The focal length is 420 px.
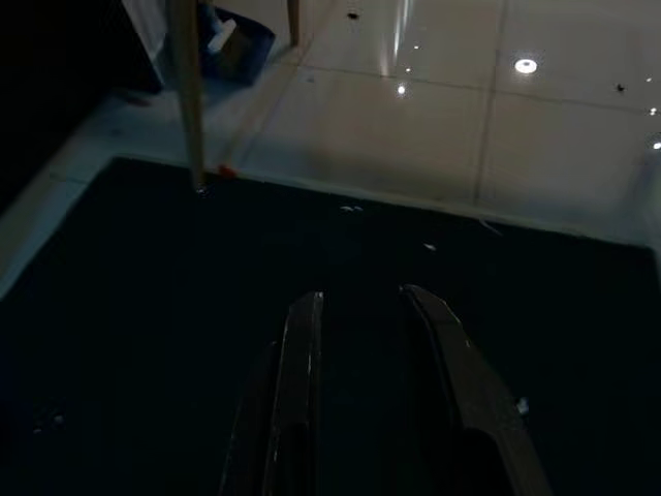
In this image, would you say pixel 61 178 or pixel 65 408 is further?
pixel 61 178

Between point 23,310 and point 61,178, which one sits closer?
point 23,310

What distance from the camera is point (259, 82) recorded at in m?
1.208

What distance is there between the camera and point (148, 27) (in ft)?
3.646

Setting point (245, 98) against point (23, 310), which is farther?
point (245, 98)

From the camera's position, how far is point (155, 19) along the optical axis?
113.1cm

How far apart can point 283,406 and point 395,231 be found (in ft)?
2.743

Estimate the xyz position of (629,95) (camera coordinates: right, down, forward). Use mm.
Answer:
(745, -370, 1066)

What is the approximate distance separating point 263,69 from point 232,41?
11.1cm

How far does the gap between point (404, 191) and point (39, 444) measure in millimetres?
834

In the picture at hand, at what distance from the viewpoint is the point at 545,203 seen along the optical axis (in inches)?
35.98

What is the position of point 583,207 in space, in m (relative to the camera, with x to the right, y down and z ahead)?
(0.534, -0.077, 0.902)

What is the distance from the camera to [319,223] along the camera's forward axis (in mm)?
916

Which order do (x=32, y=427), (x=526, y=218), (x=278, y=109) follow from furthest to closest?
1. (x=278, y=109)
2. (x=526, y=218)
3. (x=32, y=427)

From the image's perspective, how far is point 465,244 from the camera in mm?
868

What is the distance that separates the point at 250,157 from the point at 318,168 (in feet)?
0.579

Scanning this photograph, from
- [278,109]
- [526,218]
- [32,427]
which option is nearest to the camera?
[32,427]

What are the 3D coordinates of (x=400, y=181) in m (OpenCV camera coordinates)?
(0.157, -0.142, 0.973)

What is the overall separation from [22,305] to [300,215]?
59.6cm

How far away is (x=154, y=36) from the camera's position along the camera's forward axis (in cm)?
113.8

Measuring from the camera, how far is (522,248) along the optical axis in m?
0.854

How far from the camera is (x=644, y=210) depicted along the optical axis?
2.910ft

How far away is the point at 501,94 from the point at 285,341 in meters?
1.187
